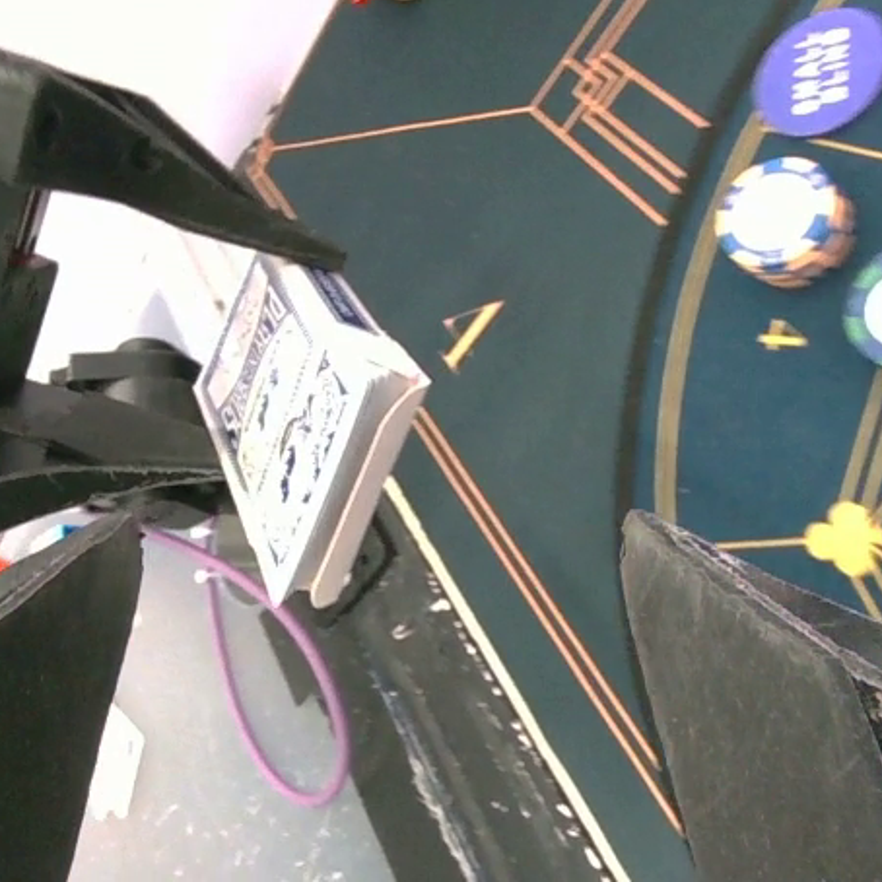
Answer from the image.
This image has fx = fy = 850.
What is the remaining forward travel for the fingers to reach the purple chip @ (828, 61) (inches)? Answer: 9 in
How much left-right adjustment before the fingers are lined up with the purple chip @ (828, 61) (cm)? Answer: right by 17 cm
